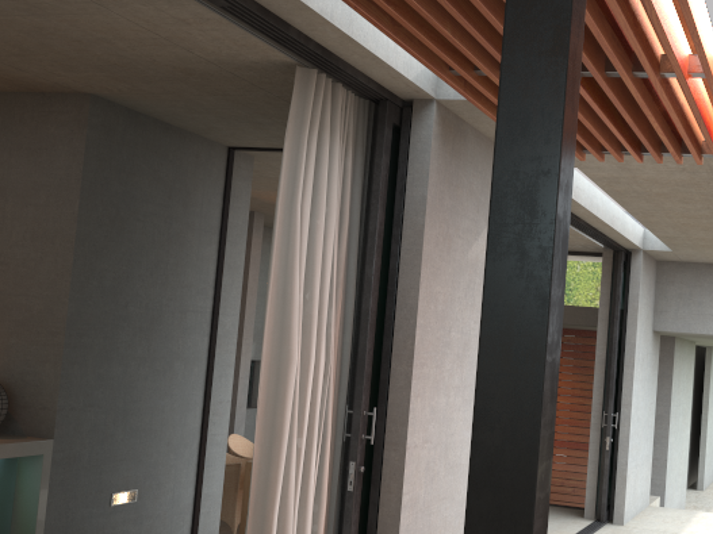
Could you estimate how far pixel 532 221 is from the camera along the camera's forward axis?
2087 millimetres

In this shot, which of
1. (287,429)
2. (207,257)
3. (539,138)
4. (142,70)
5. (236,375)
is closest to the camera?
(539,138)

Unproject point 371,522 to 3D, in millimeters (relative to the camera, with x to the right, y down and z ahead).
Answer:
(83, 1357, 6384)

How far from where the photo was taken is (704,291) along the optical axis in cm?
1517

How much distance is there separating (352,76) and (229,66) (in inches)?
26.3

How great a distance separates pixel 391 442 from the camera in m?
6.37

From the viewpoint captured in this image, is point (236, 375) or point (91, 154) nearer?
point (91, 154)

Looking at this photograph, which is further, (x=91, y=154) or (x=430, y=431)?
(x=91, y=154)

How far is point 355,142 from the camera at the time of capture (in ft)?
21.2

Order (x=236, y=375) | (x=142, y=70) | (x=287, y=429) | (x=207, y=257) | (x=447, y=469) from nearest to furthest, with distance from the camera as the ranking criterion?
(x=287, y=429) → (x=142, y=70) → (x=447, y=469) → (x=207, y=257) → (x=236, y=375)

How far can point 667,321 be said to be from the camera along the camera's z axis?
603 inches

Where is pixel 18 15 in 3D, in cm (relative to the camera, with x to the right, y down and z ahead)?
(-151, -113, 549)

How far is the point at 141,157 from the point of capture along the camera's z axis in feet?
25.6

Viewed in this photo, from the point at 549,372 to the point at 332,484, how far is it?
14.4 feet

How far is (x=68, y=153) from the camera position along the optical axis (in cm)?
726

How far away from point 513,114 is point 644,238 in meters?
12.4

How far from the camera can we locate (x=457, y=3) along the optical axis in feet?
13.2

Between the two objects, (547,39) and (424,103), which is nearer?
(547,39)

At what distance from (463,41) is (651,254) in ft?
35.3

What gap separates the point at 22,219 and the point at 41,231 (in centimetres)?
16

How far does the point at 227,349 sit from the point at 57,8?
4164mm

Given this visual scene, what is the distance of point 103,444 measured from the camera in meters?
7.60

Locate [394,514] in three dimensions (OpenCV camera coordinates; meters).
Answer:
(0.20, 1.30, 6.33)
